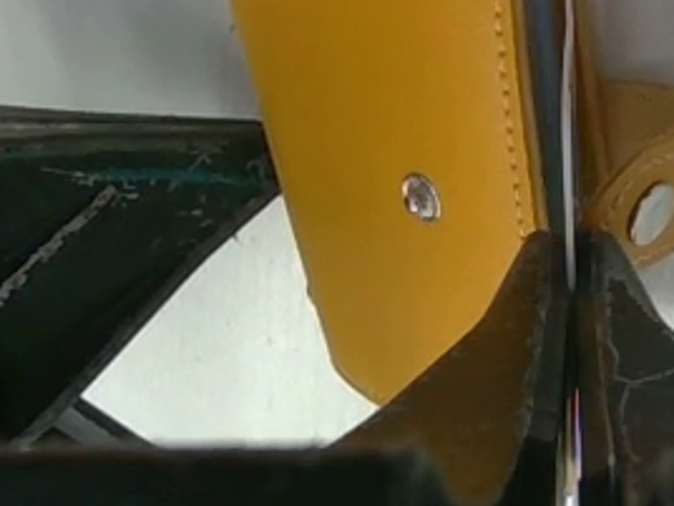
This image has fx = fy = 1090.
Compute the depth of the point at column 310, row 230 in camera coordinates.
211 mm.
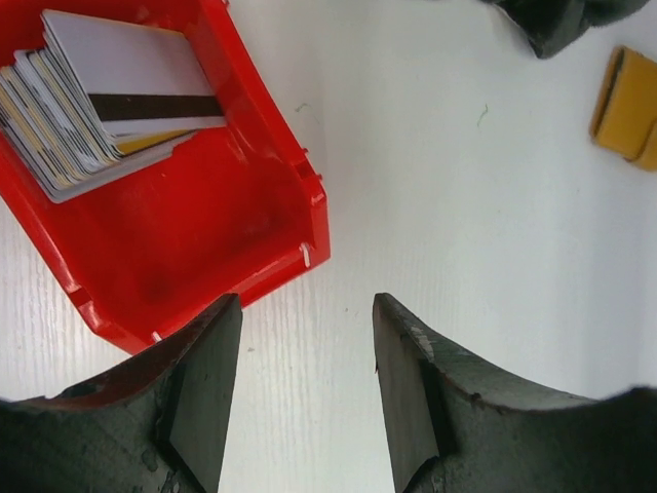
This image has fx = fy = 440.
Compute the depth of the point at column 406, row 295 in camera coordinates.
318 mm.
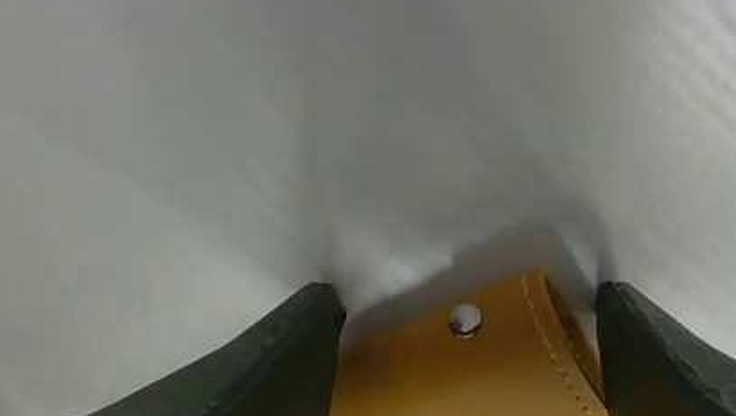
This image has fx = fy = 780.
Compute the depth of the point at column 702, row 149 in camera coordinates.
131 mm.
